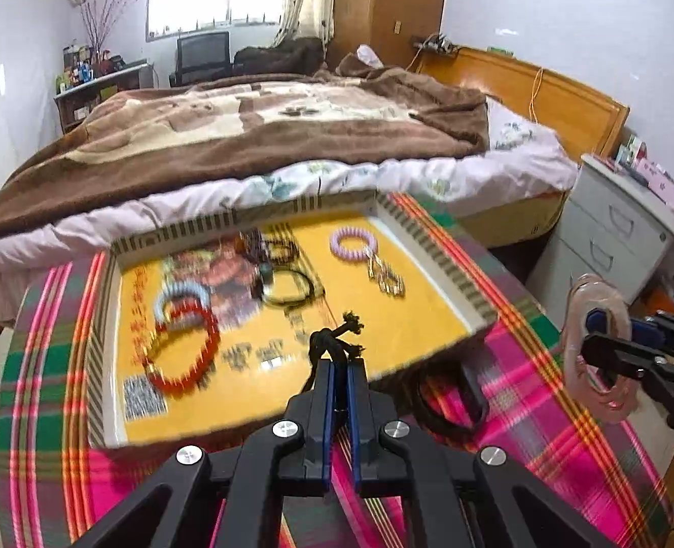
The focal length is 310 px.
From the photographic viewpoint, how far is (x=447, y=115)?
1018 millimetres

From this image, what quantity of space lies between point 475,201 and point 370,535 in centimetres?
74.4

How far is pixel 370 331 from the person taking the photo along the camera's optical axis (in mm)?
259

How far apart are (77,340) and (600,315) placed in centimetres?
41.4

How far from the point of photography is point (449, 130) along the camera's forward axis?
3.069 feet

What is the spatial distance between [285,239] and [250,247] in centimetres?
4.0

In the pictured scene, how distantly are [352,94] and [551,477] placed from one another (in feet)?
4.982

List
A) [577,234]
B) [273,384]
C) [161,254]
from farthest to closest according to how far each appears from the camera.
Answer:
1. [577,234]
2. [161,254]
3. [273,384]

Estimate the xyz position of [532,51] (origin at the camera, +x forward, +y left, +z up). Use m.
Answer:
(1.042, -0.976, 1.146)

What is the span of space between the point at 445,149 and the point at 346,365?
852 mm

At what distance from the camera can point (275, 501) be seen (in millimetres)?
57

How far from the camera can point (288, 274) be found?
0.300 metres

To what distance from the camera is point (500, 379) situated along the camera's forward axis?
231 millimetres

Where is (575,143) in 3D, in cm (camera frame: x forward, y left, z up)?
(96.1, -101.9, 57.7)

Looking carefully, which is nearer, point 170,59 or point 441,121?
point 441,121

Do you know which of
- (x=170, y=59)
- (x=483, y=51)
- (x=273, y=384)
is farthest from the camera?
(x=170, y=59)

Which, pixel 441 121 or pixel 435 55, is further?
pixel 435 55

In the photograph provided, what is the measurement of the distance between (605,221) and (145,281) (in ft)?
3.637

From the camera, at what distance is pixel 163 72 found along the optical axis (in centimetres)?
183.7

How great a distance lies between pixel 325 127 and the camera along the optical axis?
2.750ft

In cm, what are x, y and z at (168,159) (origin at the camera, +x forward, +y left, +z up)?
(61.6, 39.1, 27.0)

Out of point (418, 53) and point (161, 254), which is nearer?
point (161, 254)

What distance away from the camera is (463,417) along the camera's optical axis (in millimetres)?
205
